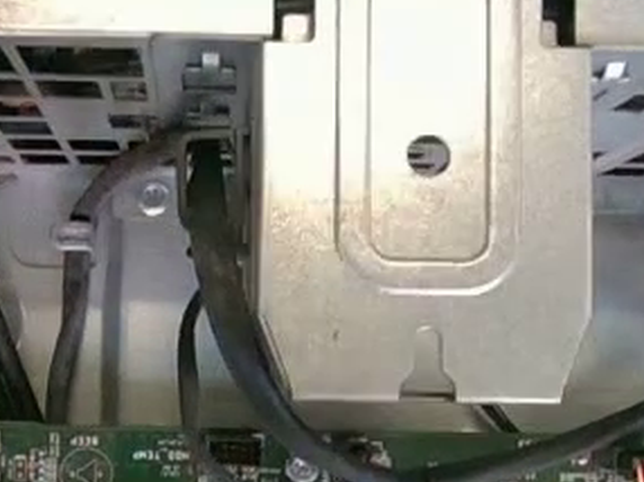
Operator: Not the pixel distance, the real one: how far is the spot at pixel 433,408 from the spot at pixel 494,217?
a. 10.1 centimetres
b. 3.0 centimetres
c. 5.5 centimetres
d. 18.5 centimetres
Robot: a
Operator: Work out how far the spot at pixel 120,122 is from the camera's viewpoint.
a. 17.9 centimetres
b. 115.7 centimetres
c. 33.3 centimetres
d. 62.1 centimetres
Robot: a
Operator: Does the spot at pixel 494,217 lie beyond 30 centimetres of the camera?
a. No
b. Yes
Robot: a
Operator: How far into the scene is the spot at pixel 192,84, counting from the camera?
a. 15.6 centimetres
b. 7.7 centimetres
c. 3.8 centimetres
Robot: a
